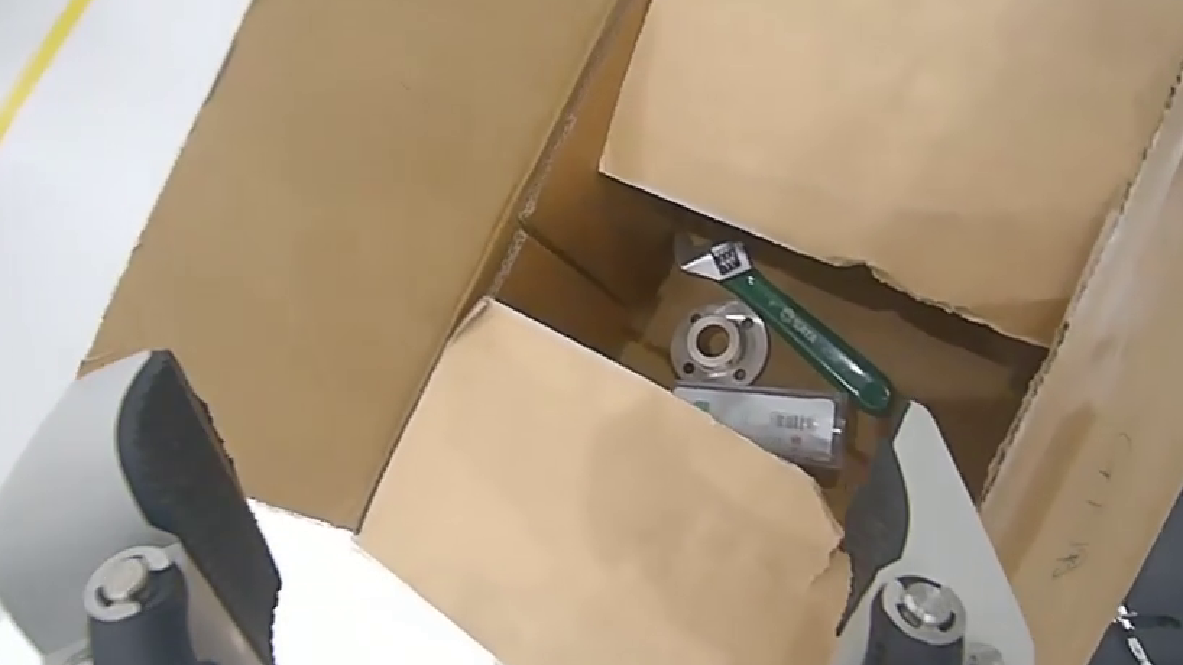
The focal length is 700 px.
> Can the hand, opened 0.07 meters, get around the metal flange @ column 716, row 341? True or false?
True
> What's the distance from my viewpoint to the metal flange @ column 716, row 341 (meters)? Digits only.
0.390
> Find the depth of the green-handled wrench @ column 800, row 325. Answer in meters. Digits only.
0.358
